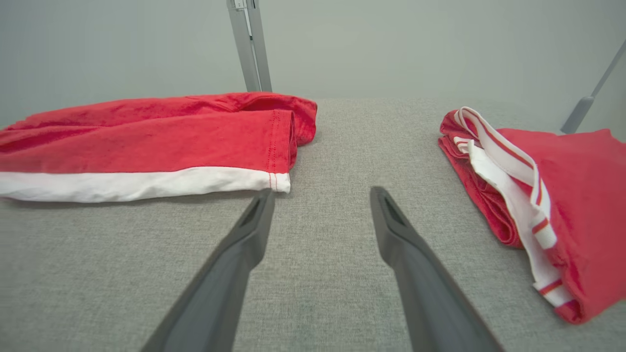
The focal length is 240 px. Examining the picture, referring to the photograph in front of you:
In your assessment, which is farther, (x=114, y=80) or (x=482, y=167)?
(x=114, y=80)

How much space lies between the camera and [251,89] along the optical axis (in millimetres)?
709

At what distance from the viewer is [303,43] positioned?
634mm

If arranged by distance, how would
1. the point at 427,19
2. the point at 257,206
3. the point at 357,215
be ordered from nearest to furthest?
the point at 257,206
the point at 357,215
the point at 427,19

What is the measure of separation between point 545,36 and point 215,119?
0.83m

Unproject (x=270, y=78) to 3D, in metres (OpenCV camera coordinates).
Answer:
(-0.121, -0.275, 0.696)

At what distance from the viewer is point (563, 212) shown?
0.16m

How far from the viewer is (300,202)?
0.21 m

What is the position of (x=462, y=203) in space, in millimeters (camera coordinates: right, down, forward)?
(126, 25, 201)

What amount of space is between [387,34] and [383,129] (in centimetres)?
44.8

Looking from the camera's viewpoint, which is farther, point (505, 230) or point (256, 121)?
point (256, 121)

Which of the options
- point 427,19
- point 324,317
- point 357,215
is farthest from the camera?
point 427,19

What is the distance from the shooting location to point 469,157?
0.723ft

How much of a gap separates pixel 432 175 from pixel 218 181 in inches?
7.60

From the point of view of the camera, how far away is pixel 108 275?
6.55 inches

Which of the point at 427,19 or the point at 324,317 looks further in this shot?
the point at 427,19

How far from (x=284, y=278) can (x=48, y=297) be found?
166mm

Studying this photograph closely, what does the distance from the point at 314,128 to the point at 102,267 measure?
218 mm

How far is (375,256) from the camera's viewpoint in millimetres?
169

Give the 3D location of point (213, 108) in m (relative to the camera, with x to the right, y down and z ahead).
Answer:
(-0.105, -0.070, 0.256)

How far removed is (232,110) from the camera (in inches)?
10.24

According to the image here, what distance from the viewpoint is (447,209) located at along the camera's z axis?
19.6cm

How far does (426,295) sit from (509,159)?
192mm
